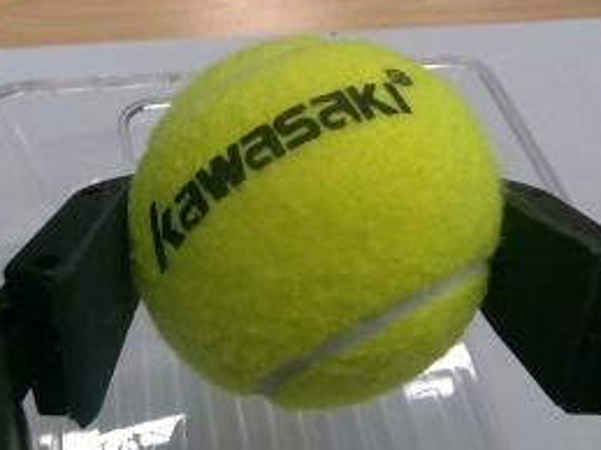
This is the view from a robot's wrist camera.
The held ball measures 0.053 meters across.
